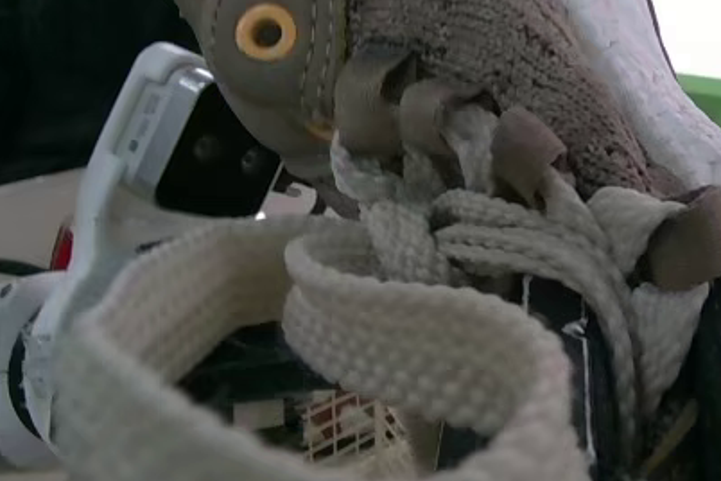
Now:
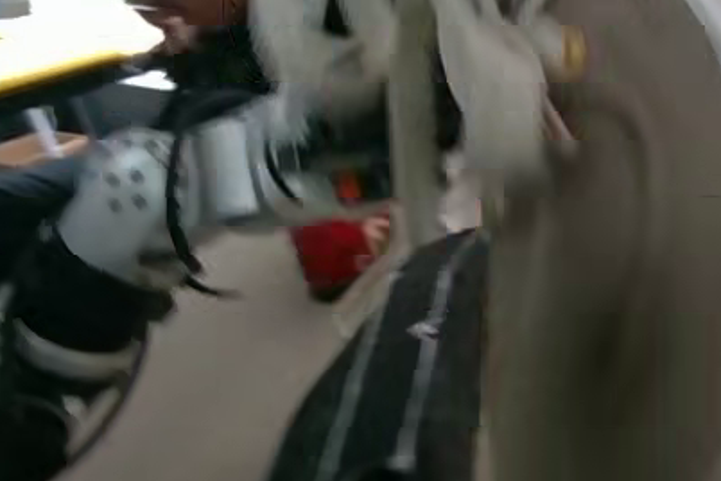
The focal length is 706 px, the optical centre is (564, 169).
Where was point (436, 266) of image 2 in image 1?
on the gripper
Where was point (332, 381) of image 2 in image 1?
on the gripper
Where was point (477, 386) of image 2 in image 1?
on the gripper
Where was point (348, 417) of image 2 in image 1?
on the gripper
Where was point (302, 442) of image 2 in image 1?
on the gripper
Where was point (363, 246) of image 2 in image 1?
hidden
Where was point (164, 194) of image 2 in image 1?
out of view
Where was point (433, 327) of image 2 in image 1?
on the gripper
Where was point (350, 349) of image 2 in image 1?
on the gripper
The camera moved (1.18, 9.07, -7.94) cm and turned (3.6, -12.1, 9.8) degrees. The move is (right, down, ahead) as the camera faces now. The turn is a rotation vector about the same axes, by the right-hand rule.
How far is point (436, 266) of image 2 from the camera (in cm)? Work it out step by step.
Match in image 1: it moves with the camera, so can't triangulate
Depth ≈ 8.1 cm
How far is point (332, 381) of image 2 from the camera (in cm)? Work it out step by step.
Match in image 1: it moves with the camera, so can't triangulate
Depth ≈ 6.7 cm
